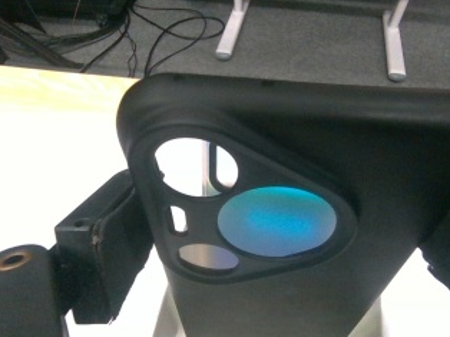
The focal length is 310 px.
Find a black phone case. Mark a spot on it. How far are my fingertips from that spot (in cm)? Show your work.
Where the fingertips would meet: at (274, 182), depth ≈ 11.2 cm
Black phone case: at (305, 230), depth ≈ 7.7 cm
Forward = object depth - fingertip depth = 7.7 - 11.2 = -3.5 cm
Right of the fingertips ≈ 0.5 cm
Down from the fingertips ≈ 1.0 cm
Straight-line distance = sqrt(forward^2 + right^2 + down^2) = sqrt((-3.5)^2 + 0.5^2 + 1.0^2) = 3.7 cm
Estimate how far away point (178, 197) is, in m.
0.073
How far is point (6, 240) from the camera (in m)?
0.242
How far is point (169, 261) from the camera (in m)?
0.087
